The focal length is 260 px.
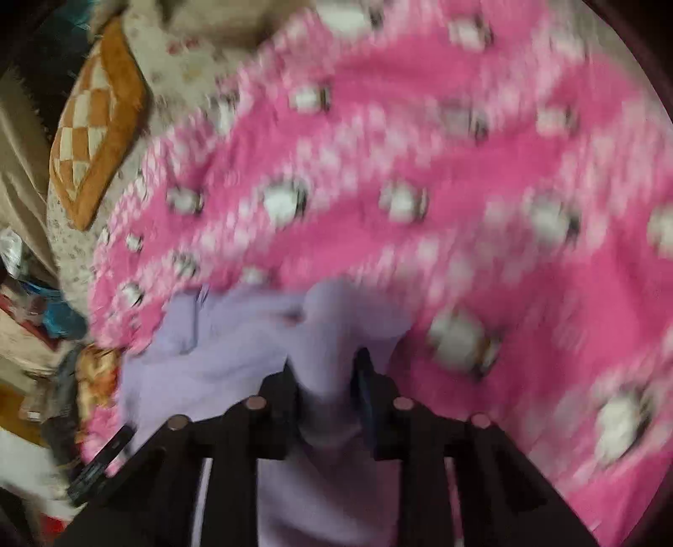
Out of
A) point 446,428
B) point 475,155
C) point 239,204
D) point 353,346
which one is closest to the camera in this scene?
point 446,428

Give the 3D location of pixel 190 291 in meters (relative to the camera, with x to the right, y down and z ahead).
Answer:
(-0.162, 0.005, 0.281)

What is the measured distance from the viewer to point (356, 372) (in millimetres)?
99

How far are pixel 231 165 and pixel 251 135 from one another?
0.039 m

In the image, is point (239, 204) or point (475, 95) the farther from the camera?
point (239, 204)

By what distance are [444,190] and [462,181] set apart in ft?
0.059

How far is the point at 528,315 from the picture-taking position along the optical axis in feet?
0.361

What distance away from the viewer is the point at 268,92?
198 mm

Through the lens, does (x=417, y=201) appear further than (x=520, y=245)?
Yes

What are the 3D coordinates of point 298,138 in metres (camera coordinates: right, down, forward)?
(-0.025, -0.133, 0.202)

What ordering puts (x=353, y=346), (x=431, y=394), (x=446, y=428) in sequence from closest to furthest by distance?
(x=446, y=428) → (x=353, y=346) → (x=431, y=394)

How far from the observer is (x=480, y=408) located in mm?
106

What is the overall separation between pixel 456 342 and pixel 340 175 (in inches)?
6.11

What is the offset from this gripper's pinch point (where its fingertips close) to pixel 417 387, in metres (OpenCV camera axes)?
(0.052, 0.021, 0.006)

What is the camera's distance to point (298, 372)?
96 millimetres

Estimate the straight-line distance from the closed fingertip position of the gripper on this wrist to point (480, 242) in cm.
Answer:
12.5

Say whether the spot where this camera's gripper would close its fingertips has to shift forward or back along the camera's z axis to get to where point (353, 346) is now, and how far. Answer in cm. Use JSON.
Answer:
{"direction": "back", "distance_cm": 2.2}

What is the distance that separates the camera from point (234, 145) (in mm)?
225

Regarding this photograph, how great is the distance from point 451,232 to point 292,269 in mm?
158

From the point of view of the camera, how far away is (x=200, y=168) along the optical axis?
0.238m

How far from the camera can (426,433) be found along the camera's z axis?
6.4 cm

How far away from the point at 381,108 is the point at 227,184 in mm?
172

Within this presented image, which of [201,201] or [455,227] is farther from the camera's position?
[201,201]

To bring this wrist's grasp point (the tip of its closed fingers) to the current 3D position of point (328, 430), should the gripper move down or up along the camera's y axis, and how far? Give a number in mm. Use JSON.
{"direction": "down", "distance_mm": 24}

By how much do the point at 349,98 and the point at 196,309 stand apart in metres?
0.265

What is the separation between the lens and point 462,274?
15.0 centimetres

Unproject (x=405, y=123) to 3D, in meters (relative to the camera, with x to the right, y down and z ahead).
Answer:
(0.063, -0.130, 0.167)
